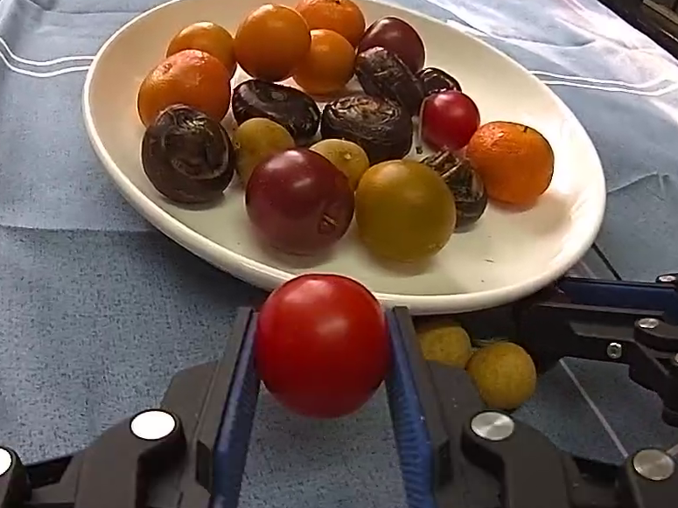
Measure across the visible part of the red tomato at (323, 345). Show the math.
Real span ≈ 3.1 cm
Endpoints: (323, 274), (323, 419)
Span in the image = 419 − 274 = 145 px
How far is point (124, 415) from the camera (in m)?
0.145
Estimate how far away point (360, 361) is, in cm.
10.4
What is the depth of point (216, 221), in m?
0.208
